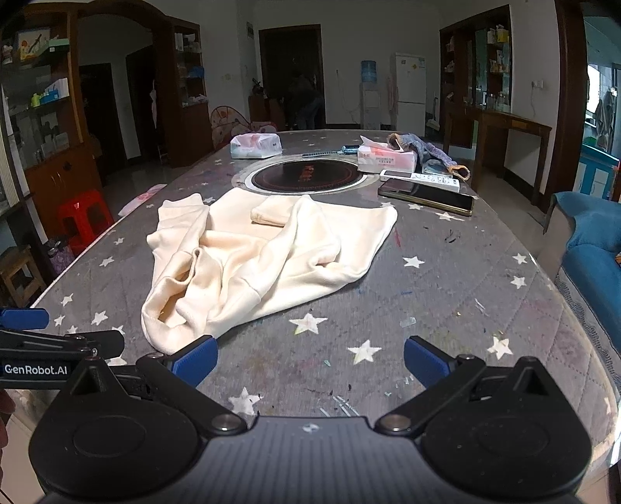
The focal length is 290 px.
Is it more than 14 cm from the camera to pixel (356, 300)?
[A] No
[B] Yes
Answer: B
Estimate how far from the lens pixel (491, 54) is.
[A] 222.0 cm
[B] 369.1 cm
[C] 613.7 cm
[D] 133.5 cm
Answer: A
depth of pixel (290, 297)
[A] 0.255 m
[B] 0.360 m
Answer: A
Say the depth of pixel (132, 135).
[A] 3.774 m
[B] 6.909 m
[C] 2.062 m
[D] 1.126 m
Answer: A
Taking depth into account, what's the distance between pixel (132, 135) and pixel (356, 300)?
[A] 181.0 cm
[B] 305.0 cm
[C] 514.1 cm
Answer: C
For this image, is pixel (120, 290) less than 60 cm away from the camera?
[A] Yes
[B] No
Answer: A
